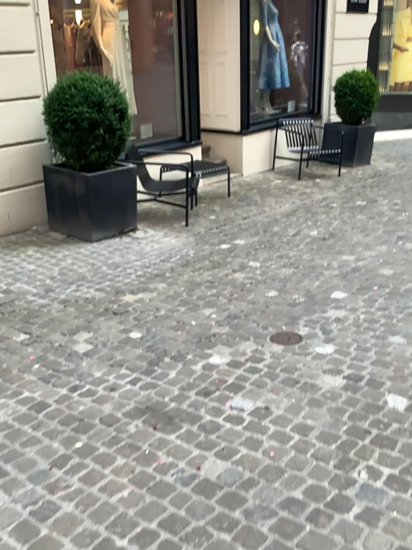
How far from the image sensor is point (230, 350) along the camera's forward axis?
324cm

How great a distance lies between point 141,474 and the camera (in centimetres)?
226

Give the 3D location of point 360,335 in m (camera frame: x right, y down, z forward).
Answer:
(0.84, 0.33, 3.31)

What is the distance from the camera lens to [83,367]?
124 inches

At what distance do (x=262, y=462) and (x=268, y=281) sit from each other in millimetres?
2120

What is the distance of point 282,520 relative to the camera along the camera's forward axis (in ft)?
6.48

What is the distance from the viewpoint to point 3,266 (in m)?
4.97

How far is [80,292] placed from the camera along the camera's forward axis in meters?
4.28

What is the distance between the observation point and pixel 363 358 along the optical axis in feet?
9.99

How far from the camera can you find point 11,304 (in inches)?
163

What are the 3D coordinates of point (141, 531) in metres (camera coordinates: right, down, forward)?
(-0.21, 0.83, 1.97)

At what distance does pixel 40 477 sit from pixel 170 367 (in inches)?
37.8

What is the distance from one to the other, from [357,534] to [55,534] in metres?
0.97

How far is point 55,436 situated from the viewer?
254cm

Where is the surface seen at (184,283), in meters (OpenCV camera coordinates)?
(-0.15, 0.06, 4.35)

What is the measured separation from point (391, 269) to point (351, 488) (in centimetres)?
252
